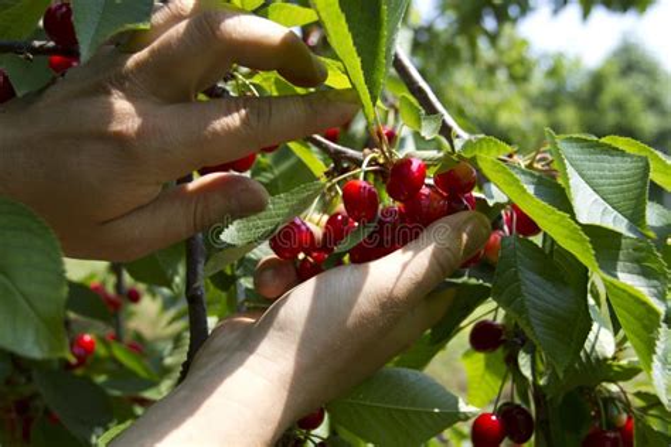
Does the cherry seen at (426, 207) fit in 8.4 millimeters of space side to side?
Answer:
no
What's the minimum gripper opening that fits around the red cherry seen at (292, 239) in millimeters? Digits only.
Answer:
20
